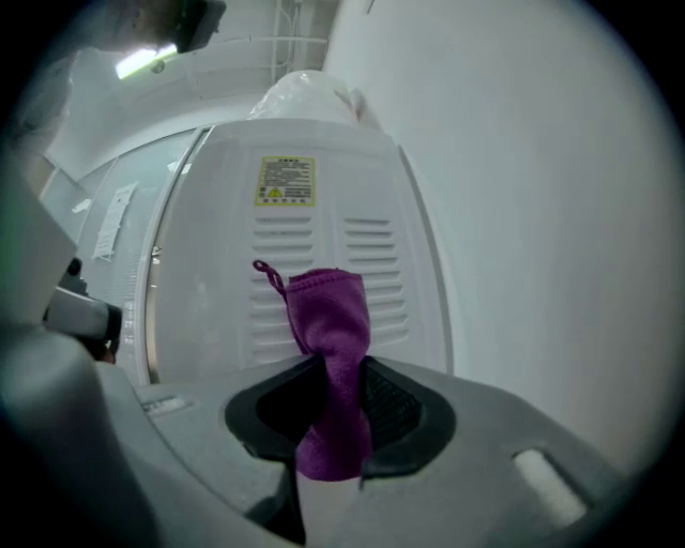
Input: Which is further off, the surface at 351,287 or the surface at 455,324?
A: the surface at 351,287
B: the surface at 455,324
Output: B
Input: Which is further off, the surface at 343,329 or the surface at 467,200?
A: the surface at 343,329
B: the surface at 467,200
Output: B
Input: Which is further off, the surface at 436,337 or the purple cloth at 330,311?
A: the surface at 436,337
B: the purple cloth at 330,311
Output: A
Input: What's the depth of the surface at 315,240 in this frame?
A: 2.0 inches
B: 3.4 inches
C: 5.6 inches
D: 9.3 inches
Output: C
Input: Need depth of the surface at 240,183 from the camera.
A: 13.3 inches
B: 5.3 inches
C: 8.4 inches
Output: B
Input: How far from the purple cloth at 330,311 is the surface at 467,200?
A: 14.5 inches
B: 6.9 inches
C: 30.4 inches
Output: B
